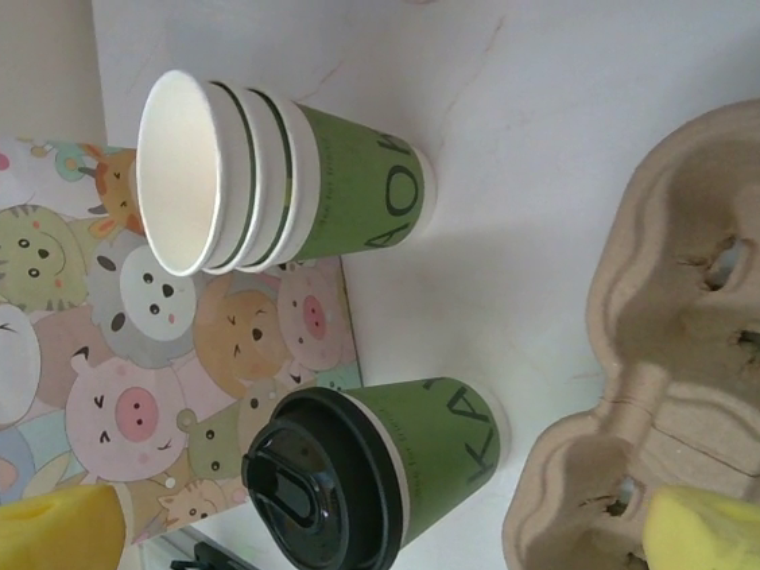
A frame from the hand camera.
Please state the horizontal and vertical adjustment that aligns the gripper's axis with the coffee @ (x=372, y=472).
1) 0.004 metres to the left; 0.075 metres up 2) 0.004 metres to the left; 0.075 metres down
2
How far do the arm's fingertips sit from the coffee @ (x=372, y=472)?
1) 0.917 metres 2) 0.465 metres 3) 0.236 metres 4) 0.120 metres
4
